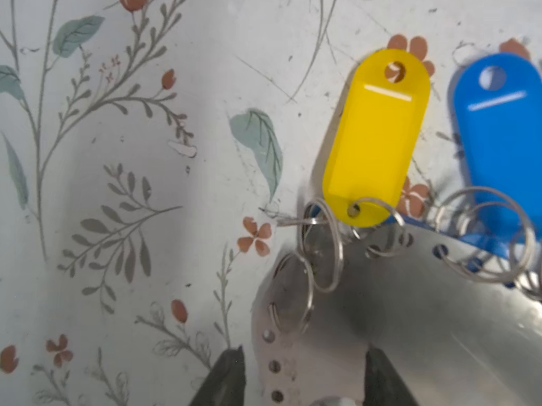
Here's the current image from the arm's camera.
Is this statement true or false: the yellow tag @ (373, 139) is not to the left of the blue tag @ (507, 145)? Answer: false
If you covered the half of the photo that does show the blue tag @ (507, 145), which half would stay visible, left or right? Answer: left
